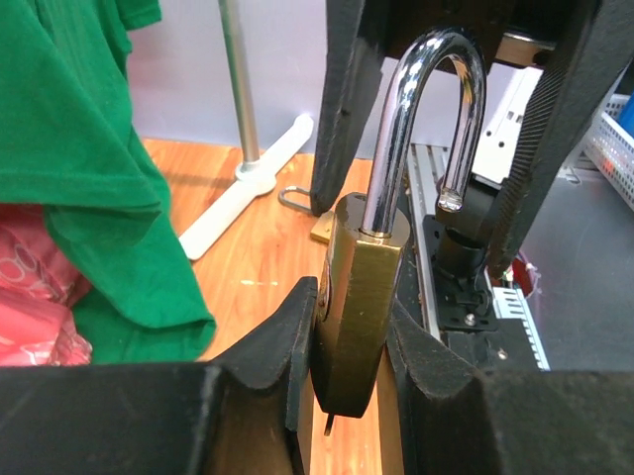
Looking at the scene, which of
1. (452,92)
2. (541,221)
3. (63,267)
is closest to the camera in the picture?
(63,267)

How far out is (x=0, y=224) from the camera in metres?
0.366

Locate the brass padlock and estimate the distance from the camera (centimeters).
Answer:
[365, 268], 8.3 centimeters

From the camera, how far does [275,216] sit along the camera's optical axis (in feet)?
1.982

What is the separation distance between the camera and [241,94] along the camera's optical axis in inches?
21.63

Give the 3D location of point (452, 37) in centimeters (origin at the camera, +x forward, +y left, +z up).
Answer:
(8.6, -2.8, 4.2)

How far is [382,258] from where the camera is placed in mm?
82

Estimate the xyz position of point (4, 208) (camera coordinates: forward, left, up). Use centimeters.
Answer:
(36.8, 25.3, 2.4)

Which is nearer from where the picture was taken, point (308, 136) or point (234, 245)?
point (234, 245)

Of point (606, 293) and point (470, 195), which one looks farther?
point (606, 293)

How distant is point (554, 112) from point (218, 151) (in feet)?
2.165

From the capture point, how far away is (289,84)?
72.0cm

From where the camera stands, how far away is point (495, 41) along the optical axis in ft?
0.457

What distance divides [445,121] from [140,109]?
0.534 m

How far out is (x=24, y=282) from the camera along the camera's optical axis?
0.385 metres

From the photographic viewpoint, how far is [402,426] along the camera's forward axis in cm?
7.1

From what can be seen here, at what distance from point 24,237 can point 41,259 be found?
2.5 cm

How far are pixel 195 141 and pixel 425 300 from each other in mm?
527
